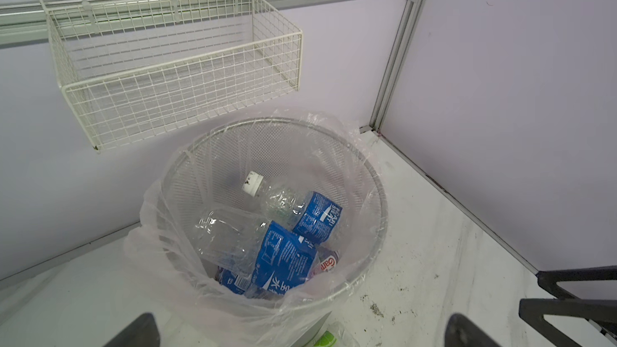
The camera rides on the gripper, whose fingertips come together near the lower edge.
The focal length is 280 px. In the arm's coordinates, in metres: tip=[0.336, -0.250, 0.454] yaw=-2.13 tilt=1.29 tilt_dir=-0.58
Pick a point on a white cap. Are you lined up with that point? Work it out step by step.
White cap: pixel (253, 183)
Where the gripper would land, going straight down: below the image
Error right in the image ≈ -0.051 m
Error up in the image ≈ 0.255 m
Image right, in the arm's axes = (cos(yaw), sin(yaw)) = (cos(-2.13), sin(-2.13)) = (-0.531, -0.848)
Image up, in the arm's axes = (-sin(yaw), cos(yaw)) = (0.848, -0.531)
Move = error right × image right + error up × image up = -0.051 × (-0.531, -0.848) + 0.255 × (0.848, -0.531) = (0.243, -0.092) m
Target = tip + move = (0.336, -0.250) + (0.243, -0.092) = (0.579, -0.342) m
Length of the move = √(0.243² + (-0.092)²) = 0.260 m
Lined up (within 0.02 m)? 0.260 ≥ 0.02, so no
